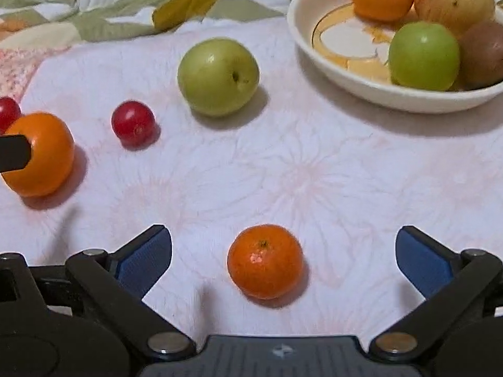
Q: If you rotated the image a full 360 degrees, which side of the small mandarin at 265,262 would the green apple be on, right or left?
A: right
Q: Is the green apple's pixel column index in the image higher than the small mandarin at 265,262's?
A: yes
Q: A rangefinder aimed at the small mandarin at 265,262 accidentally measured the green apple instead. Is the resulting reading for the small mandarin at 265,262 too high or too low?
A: too high
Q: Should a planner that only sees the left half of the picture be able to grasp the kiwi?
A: no
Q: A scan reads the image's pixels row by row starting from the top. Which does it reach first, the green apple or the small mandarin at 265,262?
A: the green apple
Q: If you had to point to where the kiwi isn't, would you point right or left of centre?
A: left
